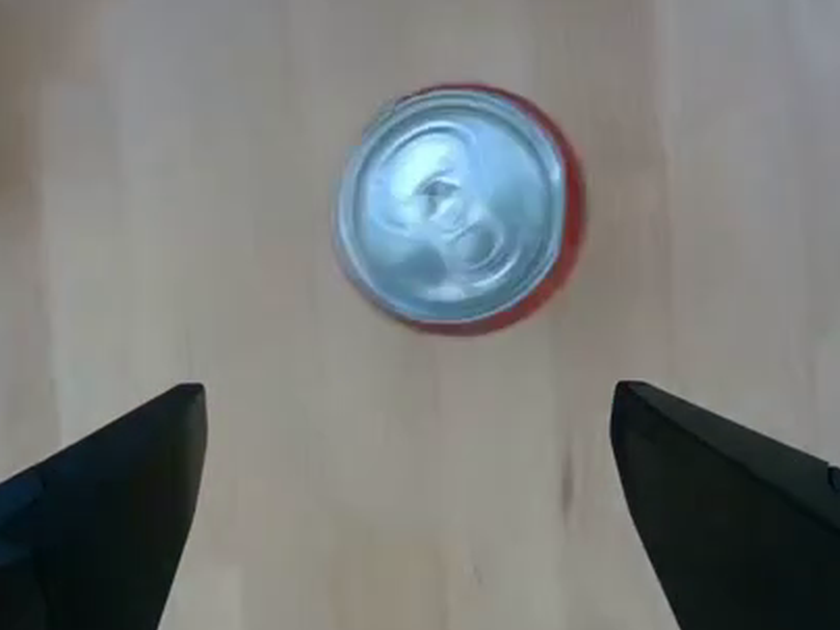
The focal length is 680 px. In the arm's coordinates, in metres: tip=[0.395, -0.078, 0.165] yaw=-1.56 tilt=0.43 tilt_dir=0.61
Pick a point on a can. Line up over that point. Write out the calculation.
Can: at (460, 196)
Spot straight below the gripper: (468, 342)
Offset right in the image: about 0.005 m
Offset up in the image: about 0.043 m
Image right, in the arm's axes = (cos(yaw), sin(yaw)) = (cos(-1.56), sin(-1.56)) = (0.011, -1.000)
Image up, in the arm's axes = (-sin(yaw), cos(yaw)) = (1.000, 0.011)
Move = offset right * image right + offset up * image up = 0.005 * (0.011, -1.000) + 0.043 * (1.000, 0.011) = (0.043, -0.005) m
Goal = tip + move = (0.395, -0.078) + (0.043, -0.005) = (0.438, -0.083) m
Distance to move = sqrt(0.043^2 + (-0.005)^2) = 0.043 m
Lined up to begin with (within 0.02 m)? 0.043 >= 0.02, so no
